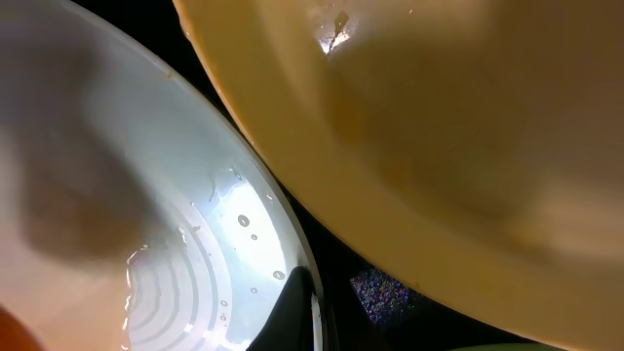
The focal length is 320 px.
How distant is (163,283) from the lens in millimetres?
108

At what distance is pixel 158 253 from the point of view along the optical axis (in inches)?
4.06

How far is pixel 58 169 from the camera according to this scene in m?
0.10

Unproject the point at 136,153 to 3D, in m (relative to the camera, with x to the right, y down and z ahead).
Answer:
(-0.048, -0.006, 0.088)

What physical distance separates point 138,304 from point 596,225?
0.14m

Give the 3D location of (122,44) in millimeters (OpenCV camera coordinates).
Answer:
(-45, -31, 75)

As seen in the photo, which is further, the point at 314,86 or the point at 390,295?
the point at 390,295

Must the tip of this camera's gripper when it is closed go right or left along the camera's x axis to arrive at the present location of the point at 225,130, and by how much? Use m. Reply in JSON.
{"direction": "left", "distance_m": 0.021}

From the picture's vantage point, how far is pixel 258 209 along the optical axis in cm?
8.7

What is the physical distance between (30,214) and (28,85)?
4.5 cm

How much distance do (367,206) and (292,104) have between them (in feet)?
0.10

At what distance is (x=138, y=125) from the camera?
8.4cm

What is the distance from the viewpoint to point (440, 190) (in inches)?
3.13

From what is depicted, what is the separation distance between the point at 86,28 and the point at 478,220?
0.357ft

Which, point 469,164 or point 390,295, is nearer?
point 469,164

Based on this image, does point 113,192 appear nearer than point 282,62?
No

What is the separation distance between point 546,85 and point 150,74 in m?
0.09

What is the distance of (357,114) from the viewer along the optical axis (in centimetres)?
7.4

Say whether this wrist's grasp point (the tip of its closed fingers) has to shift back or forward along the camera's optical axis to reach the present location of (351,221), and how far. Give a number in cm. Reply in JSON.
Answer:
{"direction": "back", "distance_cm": 2.0}

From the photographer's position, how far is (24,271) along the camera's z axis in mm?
116

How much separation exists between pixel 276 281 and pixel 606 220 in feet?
0.28

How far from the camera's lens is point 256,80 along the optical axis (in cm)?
6.5

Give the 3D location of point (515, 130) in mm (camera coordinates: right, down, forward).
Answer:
(46, -10, 70)

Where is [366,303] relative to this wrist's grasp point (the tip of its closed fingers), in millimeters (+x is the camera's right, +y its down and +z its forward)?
(19, 7, 7)

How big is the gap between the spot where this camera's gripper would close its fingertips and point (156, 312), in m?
0.06
